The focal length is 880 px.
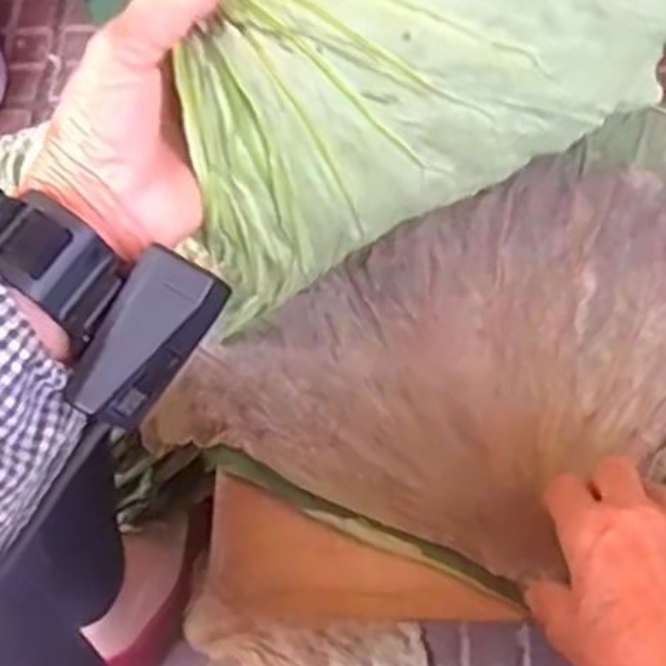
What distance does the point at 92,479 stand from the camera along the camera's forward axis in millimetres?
640

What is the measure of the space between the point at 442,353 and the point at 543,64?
179 mm

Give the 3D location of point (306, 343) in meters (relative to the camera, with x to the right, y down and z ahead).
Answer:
(-0.016, 0.006, 0.542)

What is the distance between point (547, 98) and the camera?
0.47 meters

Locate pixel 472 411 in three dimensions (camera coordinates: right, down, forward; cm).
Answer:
(8.3, 4.7, 52.6)

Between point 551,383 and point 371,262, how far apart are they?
0.13 meters

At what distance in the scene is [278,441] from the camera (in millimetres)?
517

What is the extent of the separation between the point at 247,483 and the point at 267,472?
1.3 centimetres

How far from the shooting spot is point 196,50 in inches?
14.75

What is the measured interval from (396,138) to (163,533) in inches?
15.81

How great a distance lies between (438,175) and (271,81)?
130mm

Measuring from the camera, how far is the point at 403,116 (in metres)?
0.42

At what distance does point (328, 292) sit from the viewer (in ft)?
1.81

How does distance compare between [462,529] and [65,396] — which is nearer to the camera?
[65,396]

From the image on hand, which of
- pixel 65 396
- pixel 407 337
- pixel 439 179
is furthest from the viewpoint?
pixel 407 337

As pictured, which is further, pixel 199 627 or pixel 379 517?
pixel 199 627

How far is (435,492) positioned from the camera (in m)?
0.51

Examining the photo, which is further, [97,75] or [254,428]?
[254,428]

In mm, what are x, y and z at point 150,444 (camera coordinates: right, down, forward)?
(-119, 73, 580)

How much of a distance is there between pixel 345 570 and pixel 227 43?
0.29 metres

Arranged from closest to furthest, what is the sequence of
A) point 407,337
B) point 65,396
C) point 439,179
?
point 65,396, point 439,179, point 407,337

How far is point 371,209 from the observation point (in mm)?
459

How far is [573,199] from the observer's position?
1.861 ft
